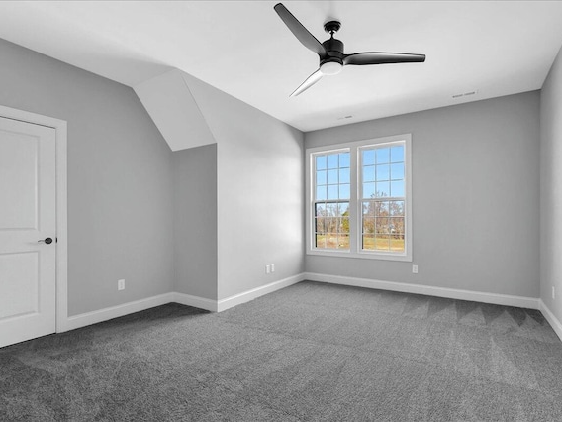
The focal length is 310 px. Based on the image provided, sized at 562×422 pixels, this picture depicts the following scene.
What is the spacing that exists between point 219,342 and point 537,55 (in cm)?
428

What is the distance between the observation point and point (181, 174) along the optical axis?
14.3 feet

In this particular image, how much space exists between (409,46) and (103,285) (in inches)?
163

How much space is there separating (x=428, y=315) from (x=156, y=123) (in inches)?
167

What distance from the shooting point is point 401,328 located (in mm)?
3308

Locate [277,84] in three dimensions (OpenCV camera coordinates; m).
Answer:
(-0.04, -1.57, 3.86)

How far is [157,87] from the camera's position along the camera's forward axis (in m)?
3.76

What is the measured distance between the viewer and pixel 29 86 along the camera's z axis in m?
3.05

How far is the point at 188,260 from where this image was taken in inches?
167

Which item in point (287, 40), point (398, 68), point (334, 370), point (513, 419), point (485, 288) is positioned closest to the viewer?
point (513, 419)

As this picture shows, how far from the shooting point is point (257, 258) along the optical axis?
4.62 metres

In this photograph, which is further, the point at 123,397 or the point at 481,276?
the point at 481,276

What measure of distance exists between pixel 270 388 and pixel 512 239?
380cm

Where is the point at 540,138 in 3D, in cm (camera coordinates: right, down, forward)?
(330, -92, 392)

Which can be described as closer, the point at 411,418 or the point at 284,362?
the point at 411,418

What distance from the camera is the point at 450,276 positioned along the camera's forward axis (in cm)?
450

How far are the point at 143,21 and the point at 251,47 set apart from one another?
95 centimetres

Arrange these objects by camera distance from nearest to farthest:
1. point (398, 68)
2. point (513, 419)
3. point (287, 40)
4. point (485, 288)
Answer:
point (513, 419)
point (287, 40)
point (398, 68)
point (485, 288)

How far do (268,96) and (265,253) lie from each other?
7.47 ft

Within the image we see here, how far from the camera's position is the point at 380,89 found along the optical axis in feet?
13.0

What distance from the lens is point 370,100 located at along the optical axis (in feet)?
14.2

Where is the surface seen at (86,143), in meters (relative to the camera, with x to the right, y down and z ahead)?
(-2.17, -0.76, 3.48)

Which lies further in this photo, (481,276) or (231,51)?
(481,276)
